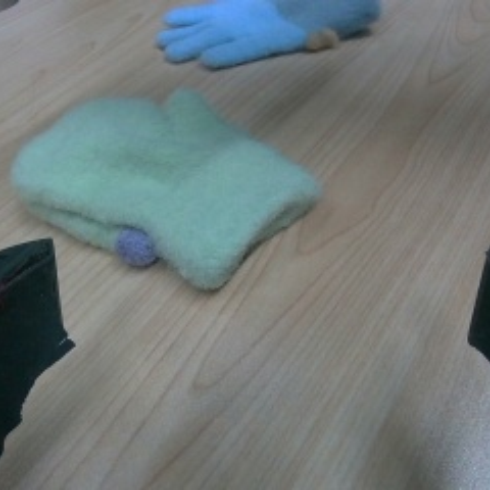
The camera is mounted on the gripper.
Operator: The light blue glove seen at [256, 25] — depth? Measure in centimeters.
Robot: around 26.8 cm
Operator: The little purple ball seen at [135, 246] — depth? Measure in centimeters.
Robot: around 15.5 cm
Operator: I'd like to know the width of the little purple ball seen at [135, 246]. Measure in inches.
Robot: around 0.5 in
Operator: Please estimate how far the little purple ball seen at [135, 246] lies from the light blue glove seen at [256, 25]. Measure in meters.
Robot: around 0.182 m
